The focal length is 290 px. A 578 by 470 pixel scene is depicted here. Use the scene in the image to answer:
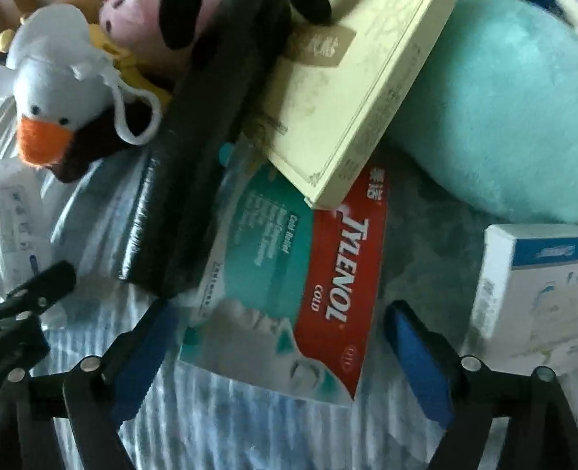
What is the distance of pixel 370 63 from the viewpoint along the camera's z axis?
0.277 ft

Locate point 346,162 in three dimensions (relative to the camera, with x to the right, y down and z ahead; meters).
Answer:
(0.019, -0.024, 0.094)

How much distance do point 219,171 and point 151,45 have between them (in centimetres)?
7.8

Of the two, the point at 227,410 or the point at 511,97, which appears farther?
the point at 227,410

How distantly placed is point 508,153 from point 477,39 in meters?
0.043

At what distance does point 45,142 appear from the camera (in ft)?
0.279

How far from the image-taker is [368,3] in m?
0.084

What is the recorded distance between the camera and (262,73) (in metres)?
0.118

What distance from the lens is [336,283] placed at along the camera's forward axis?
109mm

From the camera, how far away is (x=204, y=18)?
0.104m

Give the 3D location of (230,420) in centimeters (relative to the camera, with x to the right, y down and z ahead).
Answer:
(-2.5, 8.2, 10.9)

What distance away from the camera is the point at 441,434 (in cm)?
9.6

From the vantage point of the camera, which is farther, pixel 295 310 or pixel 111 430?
pixel 295 310

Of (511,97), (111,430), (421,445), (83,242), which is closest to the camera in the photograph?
(111,430)

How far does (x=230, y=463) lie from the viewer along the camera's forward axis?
0.101 m

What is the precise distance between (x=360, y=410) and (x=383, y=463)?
30mm

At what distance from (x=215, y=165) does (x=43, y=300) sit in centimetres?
11.1

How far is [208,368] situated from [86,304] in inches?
3.52

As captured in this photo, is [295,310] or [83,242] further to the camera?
[83,242]

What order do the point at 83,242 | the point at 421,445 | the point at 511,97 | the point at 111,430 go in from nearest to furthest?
the point at 111,430
the point at 511,97
the point at 421,445
the point at 83,242

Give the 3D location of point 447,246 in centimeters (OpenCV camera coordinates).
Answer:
(7.7, 0.6, 12.8)

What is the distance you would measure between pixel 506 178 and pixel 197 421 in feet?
0.532

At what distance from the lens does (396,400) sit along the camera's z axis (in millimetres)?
106
